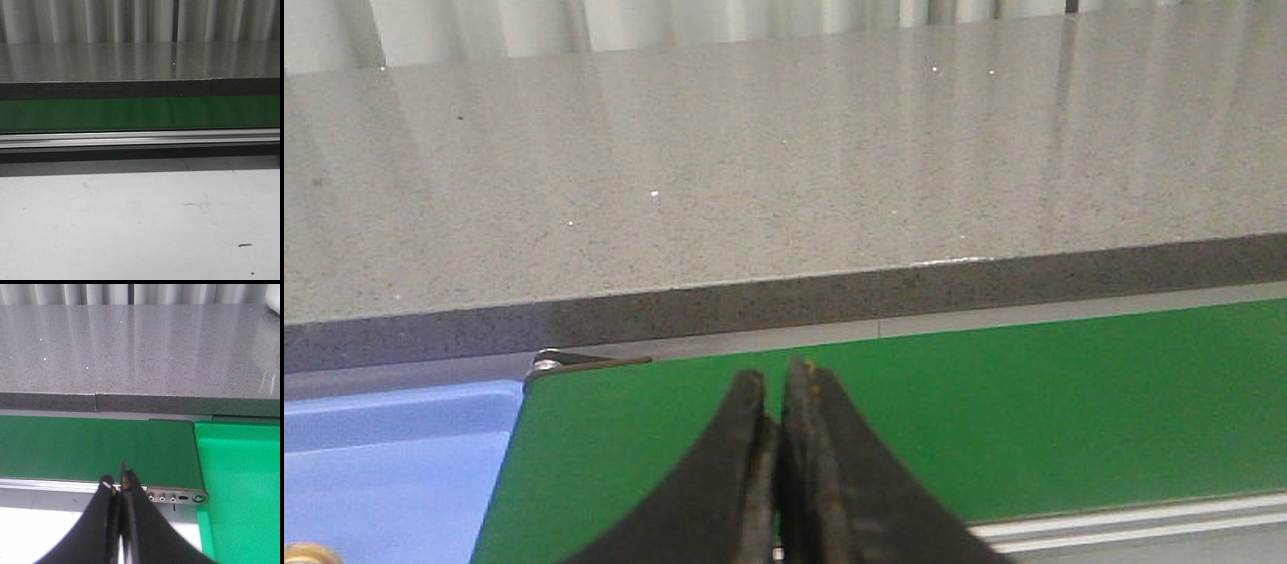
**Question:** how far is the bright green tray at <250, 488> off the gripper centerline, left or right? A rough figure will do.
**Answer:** right: 216 mm

